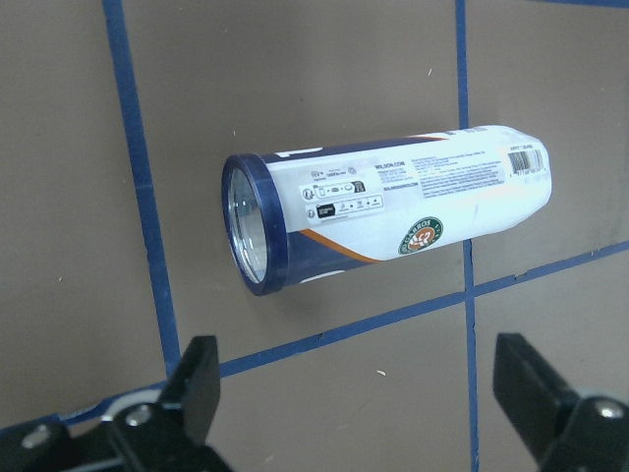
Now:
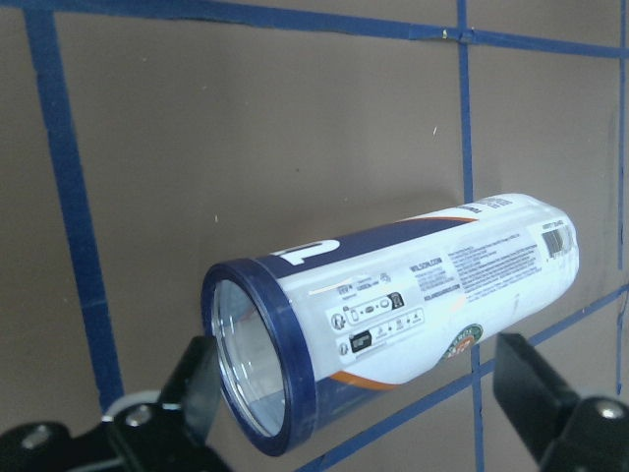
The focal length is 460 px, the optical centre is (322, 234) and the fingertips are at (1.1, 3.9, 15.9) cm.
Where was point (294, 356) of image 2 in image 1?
[270, 211]
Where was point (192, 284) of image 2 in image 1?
[215, 180]
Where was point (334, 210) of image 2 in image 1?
[334, 135]
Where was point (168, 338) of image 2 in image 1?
[197, 219]
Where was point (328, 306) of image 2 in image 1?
[301, 183]
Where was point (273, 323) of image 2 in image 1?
[257, 188]
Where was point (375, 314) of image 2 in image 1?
[339, 193]
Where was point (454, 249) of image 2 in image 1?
[418, 157]
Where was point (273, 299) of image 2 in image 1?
[259, 173]
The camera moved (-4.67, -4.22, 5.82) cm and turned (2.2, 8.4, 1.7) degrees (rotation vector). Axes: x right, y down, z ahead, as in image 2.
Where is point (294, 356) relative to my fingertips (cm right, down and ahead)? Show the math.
In image 1: (270, 211)
Lens distortion: small
With the camera's turn undone = (270, 211) rotated by (-2.2, -8.4, -1.7) degrees = (200, 231)
Shift in y = 231 - 356 = -125 px
Pixels from centre = 231 - 234 = -3 px
Depth = (focal length * move down - pixels from centre * move ahead) / shift = (460 * (-4.22) - (-3) * 5.82) / (-125) = (-1941.2 - (-17.46)) / (-125) = -1923.74 / (-125) = 15.4 cm
Right of the camera = (x - centre x) * depth / focal length = (294 - 322) * 15.4 / 460 = -0.9 cm
Down from the camera = (y - centre y) * depth / focal length = (356 - 234) * 15.4 / 460 = 4.1 cm
From the fingertips = (right, down, depth) - fingertips = (-0.9, 4.1, 15.4) - (1.1, 3.9, 15.9) = (-2.0, 0.2, -0.5) cm
Is that point where the fingertips would close? maybe
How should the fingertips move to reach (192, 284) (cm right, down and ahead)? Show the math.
In image 1: (215, 180)
Lens distortion: small
With the camera's turn undone = (215, 180) rotated by (-2.2, -8.4, -1.7) degrees = (140, 200)
Shift in y = 200 - 284 = -84 px
Pixels from centre = 200 - 234 = -34 px
Depth = (focal length * move down - pixels from centre * move ahead) / shift = (460 * (-4.22) - (-34) * 5.82) / (-84) = (-1941.2 - (-197.88)) / (-84) = -1743.32 / (-84) = 20.8 cm
Right of the camera = (x - centre x) * depth / focal length = (192 - 322) * 20.8 / 460 = -5.9 cm
Down from the camera = (y - centre y) * depth / focal length = (284 - 234) * 20.8 / 460 = 2.3 cm
From the fingertips = (right, down, depth) - fingertips = (-5.9, 2.3, 20.8) - (1.1, 3.9, 15.9) = (-7.0, -1.6, 4.9) cm
Is that point where the fingertips would close? no
